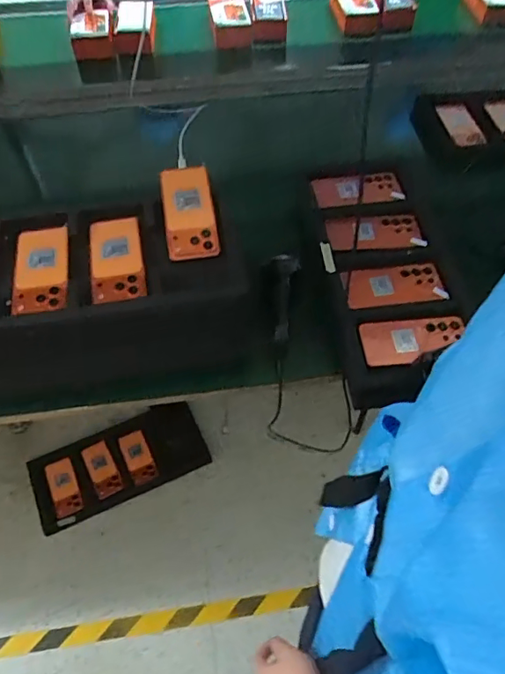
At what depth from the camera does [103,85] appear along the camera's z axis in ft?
3.858

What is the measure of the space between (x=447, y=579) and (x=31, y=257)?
0.689 meters

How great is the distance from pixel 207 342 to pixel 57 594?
91.0 cm

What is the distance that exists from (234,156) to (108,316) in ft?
2.318

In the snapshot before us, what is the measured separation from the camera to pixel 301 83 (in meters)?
1.206

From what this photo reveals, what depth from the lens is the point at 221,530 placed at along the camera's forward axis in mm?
1372

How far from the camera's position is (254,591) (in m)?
1.285

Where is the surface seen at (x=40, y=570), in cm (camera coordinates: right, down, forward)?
(-54.4, 59.7, 130.9)

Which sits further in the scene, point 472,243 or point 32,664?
point 32,664

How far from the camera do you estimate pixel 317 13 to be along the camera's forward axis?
3.926 ft

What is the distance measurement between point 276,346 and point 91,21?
0.892 m

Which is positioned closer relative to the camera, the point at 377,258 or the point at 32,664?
the point at 377,258

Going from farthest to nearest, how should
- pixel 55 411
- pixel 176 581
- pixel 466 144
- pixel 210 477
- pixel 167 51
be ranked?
1. pixel 210 477
2. pixel 176 581
3. pixel 167 51
4. pixel 466 144
5. pixel 55 411

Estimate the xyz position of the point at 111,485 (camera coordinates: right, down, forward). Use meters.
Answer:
(-0.392, 0.410, 1.419)

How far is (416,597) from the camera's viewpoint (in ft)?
0.942

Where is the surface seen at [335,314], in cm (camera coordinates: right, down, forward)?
(13.2, -3.5, 81.3)

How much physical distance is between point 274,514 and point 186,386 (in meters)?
0.745

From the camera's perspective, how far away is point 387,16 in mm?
1201

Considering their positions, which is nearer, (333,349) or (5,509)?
(333,349)

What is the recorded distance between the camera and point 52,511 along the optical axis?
1.386 meters

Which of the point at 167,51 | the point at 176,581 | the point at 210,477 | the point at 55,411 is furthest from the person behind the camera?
the point at 210,477

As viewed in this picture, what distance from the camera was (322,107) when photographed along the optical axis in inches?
49.04

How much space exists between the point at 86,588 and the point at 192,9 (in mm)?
1440
